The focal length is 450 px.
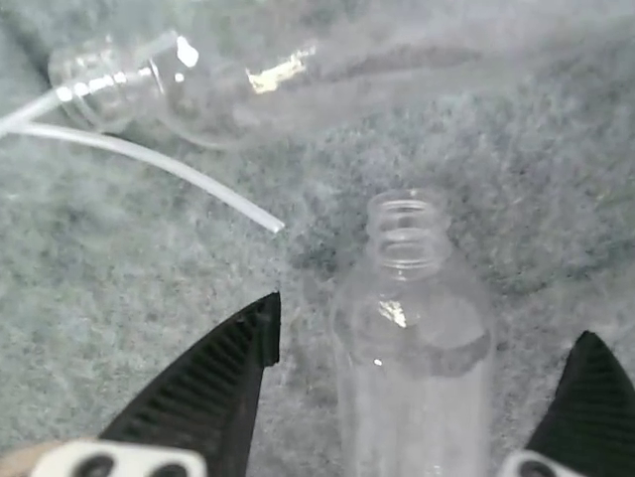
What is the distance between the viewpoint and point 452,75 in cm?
11.4

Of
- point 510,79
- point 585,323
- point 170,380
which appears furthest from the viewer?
point 585,323

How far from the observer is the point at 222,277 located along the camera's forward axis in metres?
0.134

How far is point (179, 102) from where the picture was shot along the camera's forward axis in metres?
0.114

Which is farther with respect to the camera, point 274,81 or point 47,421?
point 47,421

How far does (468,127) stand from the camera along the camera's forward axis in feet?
0.393

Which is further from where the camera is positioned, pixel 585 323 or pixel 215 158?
pixel 585 323

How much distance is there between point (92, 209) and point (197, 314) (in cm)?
4.3

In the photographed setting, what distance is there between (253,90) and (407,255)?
6.3 centimetres

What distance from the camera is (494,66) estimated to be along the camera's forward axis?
114 mm

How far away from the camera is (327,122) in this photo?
118 mm

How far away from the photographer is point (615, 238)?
13.2 cm

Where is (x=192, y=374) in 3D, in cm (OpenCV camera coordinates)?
(-2.9, 2.9, 9.7)

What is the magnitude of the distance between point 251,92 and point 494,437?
141 mm

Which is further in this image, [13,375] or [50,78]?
[13,375]

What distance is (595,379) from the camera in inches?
3.71

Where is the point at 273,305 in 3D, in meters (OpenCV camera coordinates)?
(-0.015, 0.018, 0.124)

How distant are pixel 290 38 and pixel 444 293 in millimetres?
84

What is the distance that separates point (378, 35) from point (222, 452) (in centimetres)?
9.8

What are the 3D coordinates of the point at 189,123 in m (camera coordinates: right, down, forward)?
(-0.036, -0.030, 0.116)

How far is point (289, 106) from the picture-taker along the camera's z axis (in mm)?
115

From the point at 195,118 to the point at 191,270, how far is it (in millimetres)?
44

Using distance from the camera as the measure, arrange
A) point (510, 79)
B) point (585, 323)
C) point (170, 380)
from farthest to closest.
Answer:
point (585, 323) > point (510, 79) > point (170, 380)
